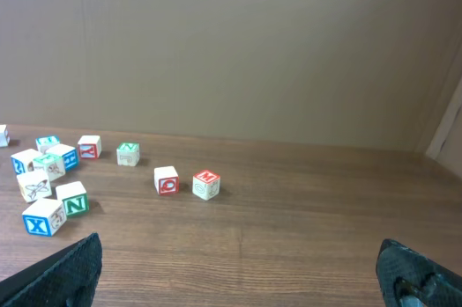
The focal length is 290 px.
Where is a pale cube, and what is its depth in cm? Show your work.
Pixel: (43, 215)
Endpoints: (38, 200), (50, 236)
Span in the image = √((50 − 38)² + (236 − 200)²) = 38 px
True span ≈ 4.5 cm
Depth = focal length × true span / span in the image = 290 × 4.5 / 38 = 34.3 cm
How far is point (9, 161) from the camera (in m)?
0.46
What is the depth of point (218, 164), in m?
0.53
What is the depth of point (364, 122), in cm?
65.1
